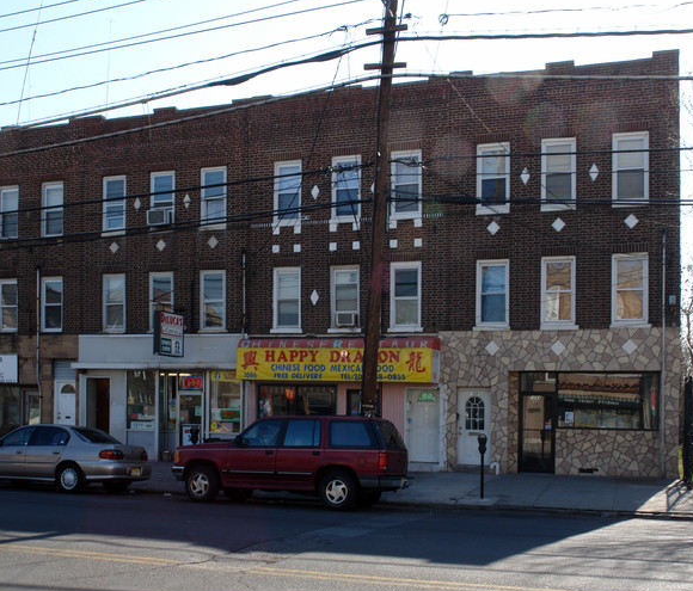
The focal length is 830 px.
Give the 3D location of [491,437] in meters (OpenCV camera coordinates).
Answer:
(3.66, 3.59, 20.96)

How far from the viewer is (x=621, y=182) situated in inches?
795

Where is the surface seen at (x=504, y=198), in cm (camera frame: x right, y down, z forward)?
(404, -247, 2114)

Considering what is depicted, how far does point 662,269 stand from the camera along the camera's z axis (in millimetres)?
19614

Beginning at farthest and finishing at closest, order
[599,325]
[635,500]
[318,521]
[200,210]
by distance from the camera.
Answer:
1. [200,210]
2. [599,325]
3. [635,500]
4. [318,521]

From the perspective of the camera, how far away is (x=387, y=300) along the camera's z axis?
22.1 m

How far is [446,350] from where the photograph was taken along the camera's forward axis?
21.4 meters

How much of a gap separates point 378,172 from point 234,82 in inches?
132

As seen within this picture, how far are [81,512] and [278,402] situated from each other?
9.57 m

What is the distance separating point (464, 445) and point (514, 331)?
3253 mm

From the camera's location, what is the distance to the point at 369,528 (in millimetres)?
12919

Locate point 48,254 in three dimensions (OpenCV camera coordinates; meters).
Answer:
(-9.57, -1.31, 26.64)

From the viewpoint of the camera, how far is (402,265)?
72.7 ft

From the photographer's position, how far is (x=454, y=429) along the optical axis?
21325 millimetres

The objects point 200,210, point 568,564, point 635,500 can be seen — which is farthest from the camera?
point 200,210

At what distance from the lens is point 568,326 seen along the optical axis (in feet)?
66.9

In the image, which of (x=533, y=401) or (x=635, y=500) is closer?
(x=635, y=500)

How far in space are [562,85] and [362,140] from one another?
17.6 ft

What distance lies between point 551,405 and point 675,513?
18.8ft

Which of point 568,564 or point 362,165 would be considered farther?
point 362,165

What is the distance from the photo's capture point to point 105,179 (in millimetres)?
26002

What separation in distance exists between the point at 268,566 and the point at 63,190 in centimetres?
1985

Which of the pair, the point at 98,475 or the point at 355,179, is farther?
the point at 355,179
